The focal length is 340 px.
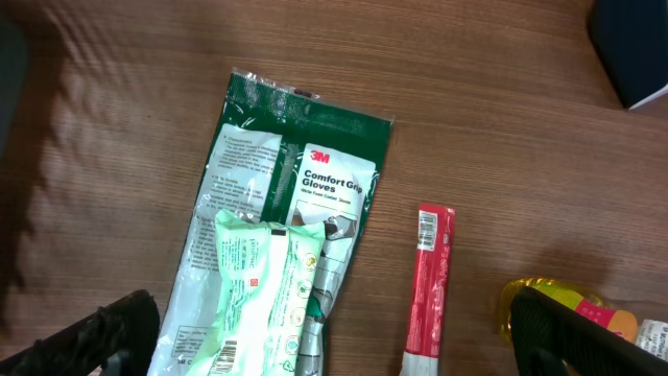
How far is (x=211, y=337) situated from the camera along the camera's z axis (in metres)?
0.234

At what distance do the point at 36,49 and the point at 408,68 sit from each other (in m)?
0.312

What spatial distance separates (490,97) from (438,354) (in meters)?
0.234

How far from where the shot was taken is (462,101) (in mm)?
311

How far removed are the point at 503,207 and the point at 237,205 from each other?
0.759ft

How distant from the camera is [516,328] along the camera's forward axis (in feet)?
0.296

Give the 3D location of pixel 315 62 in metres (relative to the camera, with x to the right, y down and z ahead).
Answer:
(-0.017, -0.112, 0.298)

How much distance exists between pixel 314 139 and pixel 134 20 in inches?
7.26

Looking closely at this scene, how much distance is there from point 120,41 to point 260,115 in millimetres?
134

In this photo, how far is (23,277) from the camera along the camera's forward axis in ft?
0.828

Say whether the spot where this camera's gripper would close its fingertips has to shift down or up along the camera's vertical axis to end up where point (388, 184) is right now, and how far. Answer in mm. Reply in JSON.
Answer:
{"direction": "up", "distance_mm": 38}

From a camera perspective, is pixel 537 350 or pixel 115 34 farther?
pixel 115 34

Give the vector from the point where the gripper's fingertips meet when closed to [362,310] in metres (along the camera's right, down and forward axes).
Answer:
(0.023, 0.067, 0.184)

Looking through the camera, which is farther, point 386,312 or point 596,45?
point 596,45

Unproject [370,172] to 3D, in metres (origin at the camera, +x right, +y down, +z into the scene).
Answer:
(0.028, -0.013, 0.281)

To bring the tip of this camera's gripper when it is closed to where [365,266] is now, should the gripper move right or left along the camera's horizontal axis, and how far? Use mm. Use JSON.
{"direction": "right", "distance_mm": 26}

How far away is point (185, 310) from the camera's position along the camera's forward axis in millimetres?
245

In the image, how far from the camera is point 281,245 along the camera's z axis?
239mm

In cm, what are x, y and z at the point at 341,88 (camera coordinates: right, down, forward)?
(0.6, -8.9, 29.9)

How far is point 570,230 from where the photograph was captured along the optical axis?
0.310 m

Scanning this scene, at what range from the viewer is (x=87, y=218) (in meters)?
0.262

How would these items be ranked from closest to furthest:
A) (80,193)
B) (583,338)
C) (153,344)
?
(583,338) → (153,344) → (80,193)

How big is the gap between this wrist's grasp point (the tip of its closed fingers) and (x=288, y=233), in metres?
0.151

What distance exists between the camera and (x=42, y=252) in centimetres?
25.6

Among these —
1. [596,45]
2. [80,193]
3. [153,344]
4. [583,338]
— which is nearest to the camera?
[583,338]

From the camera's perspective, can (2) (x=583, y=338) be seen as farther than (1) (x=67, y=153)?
No

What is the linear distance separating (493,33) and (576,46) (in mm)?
89
